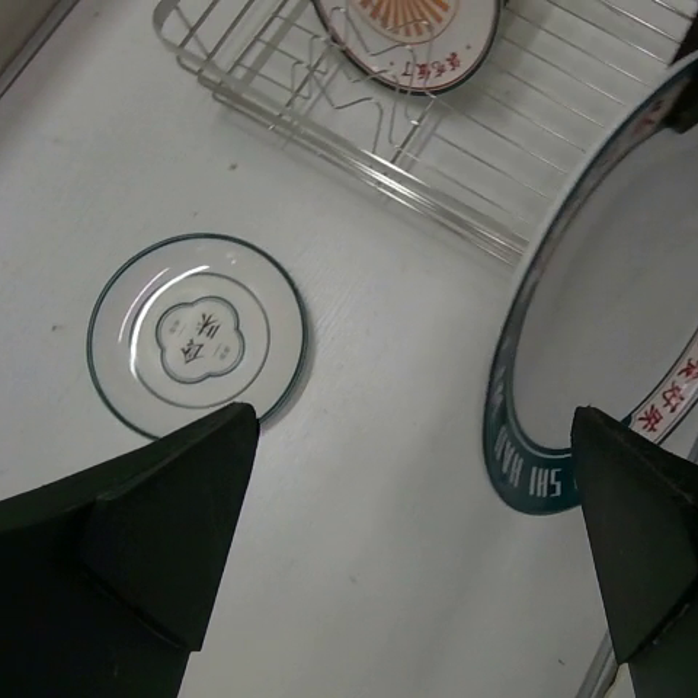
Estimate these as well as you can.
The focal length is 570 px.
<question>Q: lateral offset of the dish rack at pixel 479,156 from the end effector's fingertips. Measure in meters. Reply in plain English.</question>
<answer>Relative to the jaws, the side-to-side position of the dish rack at pixel 479,156 is 0.047 m to the right.</answer>
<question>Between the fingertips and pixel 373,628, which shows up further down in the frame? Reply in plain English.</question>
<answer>In the frame, pixel 373,628 appears further down.</answer>
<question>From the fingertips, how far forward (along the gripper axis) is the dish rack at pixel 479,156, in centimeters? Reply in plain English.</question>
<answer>Depth-wise, along the approach, the dish rack at pixel 479,156 lies in front of the fingers by 39.6 cm.</answer>
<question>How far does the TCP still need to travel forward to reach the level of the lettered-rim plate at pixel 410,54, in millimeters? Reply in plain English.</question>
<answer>Along the gripper's pointing direction, the lettered-rim plate at pixel 410,54 lies ahead of the fingertips by 437 mm.</answer>
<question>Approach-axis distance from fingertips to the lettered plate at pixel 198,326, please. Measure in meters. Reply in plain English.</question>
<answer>To be level with the lettered plate at pixel 198,326, the gripper must still advance 0.240 m.</answer>
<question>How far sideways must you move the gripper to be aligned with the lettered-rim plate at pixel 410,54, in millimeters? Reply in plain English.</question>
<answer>The lateral shift required before the jaws line up with the lettered-rim plate at pixel 410,54 is 16 mm to the left.</answer>
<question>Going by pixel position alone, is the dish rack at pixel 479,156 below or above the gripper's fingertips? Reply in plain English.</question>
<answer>In the camera image, the dish rack at pixel 479,156 is above the gripper's fingertips.</answer>
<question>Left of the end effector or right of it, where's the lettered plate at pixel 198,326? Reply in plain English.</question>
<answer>To line up with the lettered plate at pixel 198,326, the gripper must shift left.</answer>
